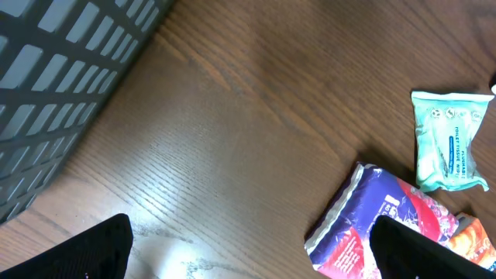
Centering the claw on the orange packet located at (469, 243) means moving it 270 mm right and 178 mm down.
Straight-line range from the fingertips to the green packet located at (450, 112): 314 mm.
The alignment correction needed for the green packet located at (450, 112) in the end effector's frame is 235 mm right and 27 mm down.
